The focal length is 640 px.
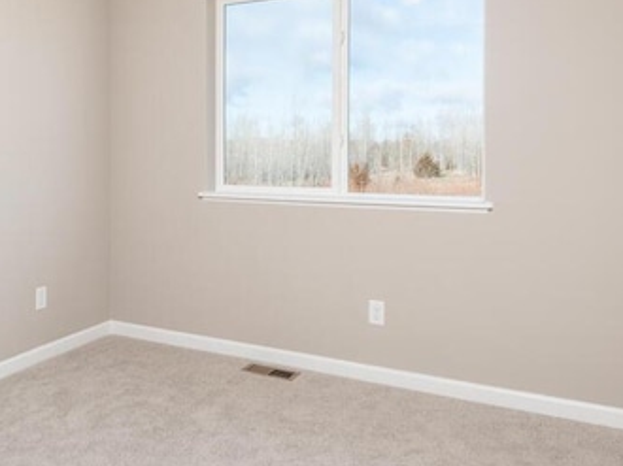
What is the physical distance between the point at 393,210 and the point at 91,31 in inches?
84.7

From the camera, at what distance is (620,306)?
121 inches

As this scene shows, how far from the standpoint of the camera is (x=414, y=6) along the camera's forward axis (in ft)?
11.1

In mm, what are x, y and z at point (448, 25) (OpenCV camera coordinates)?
(685, -1069, 3334)

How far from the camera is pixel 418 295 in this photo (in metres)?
3.41

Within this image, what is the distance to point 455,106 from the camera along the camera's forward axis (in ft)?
11.0

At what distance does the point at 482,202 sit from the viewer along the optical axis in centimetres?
325

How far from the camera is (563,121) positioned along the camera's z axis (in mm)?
3063

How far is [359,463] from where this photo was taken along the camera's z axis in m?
2.64

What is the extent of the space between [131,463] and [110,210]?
1990 millimetres

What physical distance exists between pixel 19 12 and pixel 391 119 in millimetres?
2099

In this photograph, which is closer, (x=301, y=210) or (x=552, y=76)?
(x=552, y=76)

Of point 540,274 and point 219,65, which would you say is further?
point 219,65

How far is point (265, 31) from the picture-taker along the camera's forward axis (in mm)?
3748

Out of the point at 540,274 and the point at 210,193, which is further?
the point at 210,193

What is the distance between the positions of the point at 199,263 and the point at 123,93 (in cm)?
121

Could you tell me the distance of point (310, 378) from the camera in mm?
3553

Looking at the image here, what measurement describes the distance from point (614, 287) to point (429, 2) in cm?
160

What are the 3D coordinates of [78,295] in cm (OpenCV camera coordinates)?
(-145, 39, 385)

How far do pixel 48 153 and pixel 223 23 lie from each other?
134 cm

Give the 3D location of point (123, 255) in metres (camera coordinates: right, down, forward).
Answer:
(-1.23, 0.15, 4.07)
